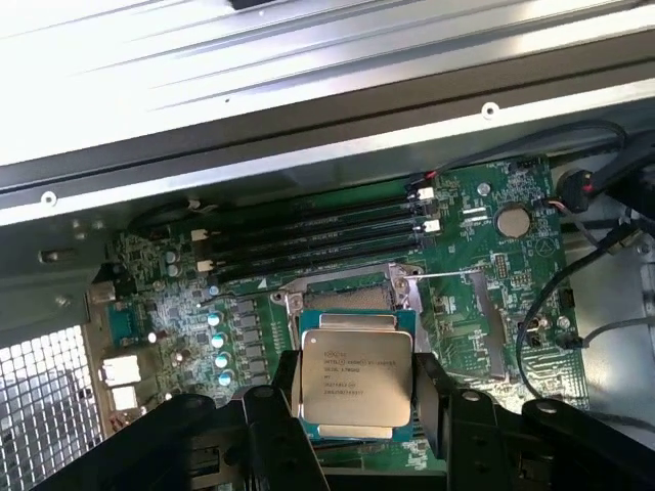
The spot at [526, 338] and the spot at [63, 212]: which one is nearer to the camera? the spot at [63, 212]
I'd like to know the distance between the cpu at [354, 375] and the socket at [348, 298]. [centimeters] 12.8 centimeters
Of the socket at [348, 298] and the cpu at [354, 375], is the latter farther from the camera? nope
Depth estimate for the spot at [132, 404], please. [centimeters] 26.0 centimeters
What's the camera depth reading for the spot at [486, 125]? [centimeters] 11.8 centimeters
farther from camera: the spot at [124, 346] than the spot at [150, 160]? yep
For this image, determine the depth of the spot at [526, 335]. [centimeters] 26.0 centimeters
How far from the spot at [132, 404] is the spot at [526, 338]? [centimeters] 26.1 centimeters
